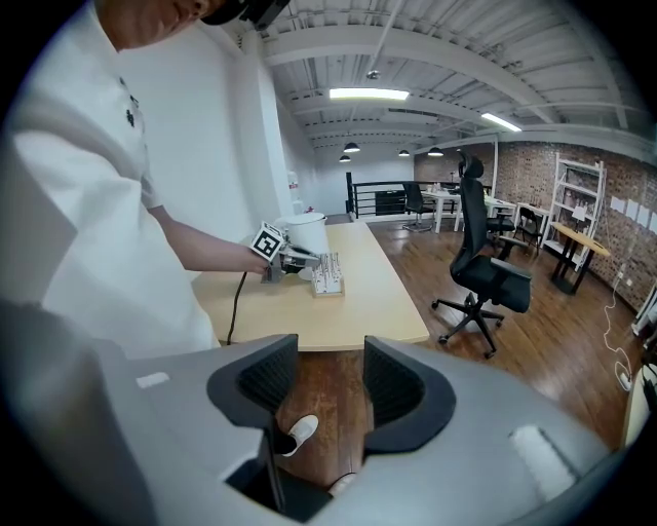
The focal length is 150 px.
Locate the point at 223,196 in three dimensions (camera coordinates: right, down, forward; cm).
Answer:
(-75.9, -45.7, 92.6)

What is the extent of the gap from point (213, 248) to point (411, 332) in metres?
0.505

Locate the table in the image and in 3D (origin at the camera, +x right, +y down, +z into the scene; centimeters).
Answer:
[359, 307], at (8.2, 13.1, 42.3)

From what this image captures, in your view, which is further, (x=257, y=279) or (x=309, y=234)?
(x=257, y=279)

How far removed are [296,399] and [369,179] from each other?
5527mm

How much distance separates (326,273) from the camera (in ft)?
1.513

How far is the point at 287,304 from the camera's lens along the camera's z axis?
0.460m

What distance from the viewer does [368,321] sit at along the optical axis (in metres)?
0.379

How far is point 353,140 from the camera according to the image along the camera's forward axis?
4.264 meters

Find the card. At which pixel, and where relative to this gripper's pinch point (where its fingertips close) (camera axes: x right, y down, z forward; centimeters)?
[330,272], offset (0.5, -1.9, 35.4)

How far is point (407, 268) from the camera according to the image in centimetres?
180.6

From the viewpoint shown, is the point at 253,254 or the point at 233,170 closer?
the point at 253,254

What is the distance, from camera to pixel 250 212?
1.290m

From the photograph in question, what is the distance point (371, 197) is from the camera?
13.630ft

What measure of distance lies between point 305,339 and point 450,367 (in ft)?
1.139

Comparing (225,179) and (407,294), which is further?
(225,179)

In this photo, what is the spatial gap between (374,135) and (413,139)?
4.576 feet

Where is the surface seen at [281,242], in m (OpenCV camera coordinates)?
(-0.119, -0.045, 0.369)

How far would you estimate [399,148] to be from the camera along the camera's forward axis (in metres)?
4.349
